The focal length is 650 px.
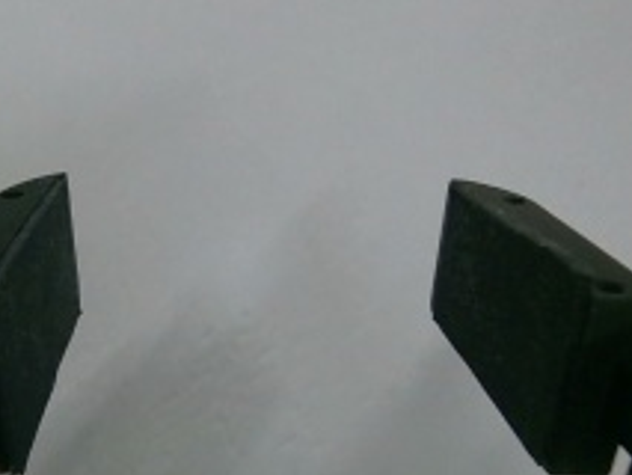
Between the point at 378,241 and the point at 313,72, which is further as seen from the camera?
the point at 313,72

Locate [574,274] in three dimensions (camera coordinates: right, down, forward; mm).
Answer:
(30, 4, 82)

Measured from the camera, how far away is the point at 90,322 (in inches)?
5.21

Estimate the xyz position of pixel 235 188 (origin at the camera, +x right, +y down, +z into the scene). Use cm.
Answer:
(-2.0, -1.2, 15.5)

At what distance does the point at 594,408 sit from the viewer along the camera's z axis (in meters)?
0.082

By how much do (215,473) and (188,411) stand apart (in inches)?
0.52

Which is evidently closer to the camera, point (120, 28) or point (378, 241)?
point (378, 241)

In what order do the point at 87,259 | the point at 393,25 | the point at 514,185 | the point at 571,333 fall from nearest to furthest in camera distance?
the point at 571,333, the point at 87,259, the point at 514,185, the point at 393,25

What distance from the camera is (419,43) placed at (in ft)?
0.617

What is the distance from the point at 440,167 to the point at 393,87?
2.8cm

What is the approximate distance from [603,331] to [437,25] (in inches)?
5.27

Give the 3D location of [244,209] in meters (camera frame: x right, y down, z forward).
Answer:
(-0.017, -0.007, 0.152)

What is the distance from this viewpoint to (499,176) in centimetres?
16.8

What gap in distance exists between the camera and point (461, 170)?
0.550 feet

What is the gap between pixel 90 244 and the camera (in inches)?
5.56

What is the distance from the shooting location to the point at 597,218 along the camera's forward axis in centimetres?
16.7

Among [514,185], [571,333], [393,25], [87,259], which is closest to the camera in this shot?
[571,333]

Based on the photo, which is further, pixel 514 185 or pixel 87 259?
pixel 514 185

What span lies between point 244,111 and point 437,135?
0.050m

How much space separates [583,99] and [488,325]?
111 millimetres

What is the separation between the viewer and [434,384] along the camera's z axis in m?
0.137

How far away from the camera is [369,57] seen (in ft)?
0.599

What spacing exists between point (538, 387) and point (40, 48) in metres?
0.149
